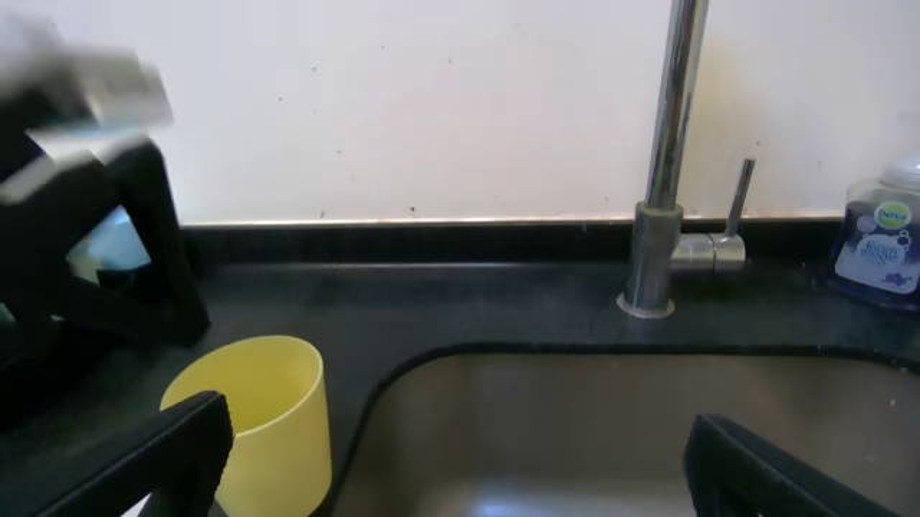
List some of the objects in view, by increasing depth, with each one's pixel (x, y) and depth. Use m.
- yellow cup: [278, 464]; 0.223 m
- sink: [511, 434]; 0.316 m
- metal faucet: [659, 247]; 0.398 m
- soap bottle: [874, 259]; 0.430 m

